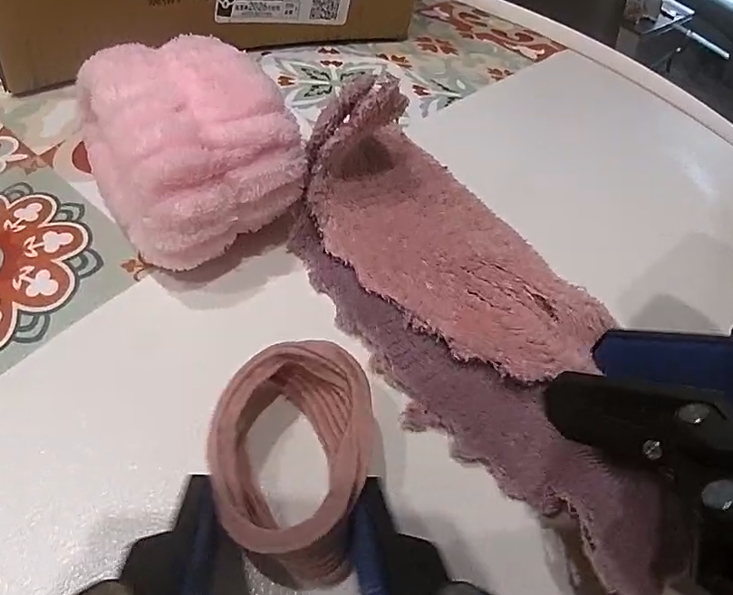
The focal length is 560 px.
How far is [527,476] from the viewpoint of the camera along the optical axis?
132mm

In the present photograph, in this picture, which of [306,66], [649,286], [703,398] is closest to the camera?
[703,398]

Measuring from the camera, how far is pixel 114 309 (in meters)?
0.154

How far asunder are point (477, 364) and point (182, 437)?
0.080 metres

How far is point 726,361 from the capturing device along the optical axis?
121 millimetres

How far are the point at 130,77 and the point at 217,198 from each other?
0.050 meters

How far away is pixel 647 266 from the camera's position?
20.3 centimetres

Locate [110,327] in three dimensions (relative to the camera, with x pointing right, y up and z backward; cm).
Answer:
(-7.4, -0.8, -14.9)

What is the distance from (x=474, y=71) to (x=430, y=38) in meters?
0.048

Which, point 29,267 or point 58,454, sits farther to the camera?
point 29,267

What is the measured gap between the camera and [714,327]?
0.187 meters

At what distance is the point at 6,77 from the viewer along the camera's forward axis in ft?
0.741

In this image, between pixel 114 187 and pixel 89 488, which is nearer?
pixel 89 488

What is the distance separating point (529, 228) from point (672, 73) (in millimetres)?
3085

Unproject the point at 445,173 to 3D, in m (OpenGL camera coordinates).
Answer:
(0.030, 0.046, -0.203)

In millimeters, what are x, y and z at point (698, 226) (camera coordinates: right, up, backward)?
(160, 37, -232)

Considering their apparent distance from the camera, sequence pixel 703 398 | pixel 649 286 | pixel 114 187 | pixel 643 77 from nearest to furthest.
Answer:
pixel 703 398
pixel 114 187
pixel 649 286
pixel 643 77

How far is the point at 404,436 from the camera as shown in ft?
0.458

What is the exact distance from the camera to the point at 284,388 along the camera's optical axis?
14.0 centimetres

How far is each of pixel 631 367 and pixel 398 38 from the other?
0.248 meters

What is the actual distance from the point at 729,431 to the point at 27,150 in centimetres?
26.2

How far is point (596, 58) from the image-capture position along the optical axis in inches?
13.92

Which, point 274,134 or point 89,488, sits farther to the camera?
point 274,134
